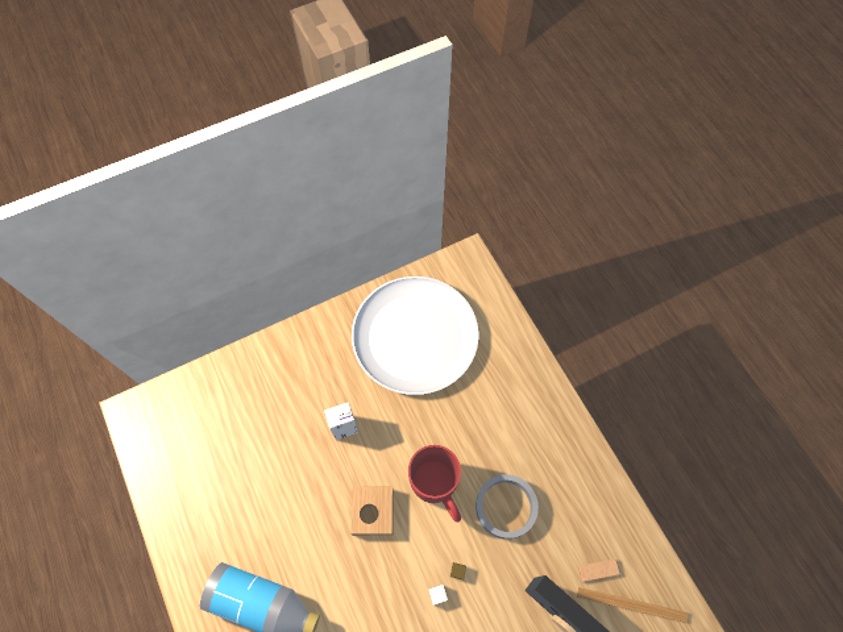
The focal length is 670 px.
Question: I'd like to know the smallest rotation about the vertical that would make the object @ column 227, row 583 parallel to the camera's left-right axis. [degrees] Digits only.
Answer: 19

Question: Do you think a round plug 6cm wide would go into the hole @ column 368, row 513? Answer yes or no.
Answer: No.

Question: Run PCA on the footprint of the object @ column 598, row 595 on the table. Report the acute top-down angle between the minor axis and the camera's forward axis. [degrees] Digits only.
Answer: 12

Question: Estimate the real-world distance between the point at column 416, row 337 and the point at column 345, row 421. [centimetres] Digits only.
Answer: 21

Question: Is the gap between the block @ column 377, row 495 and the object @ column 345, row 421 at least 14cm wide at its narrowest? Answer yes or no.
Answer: No.

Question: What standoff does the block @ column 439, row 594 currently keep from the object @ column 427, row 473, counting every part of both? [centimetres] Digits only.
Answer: 9

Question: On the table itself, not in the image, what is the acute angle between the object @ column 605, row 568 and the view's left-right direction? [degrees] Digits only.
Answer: 10

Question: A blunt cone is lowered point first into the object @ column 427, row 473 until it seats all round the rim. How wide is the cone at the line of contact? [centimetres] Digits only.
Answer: 7

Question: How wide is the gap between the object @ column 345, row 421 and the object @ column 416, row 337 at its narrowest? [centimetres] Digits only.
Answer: 6

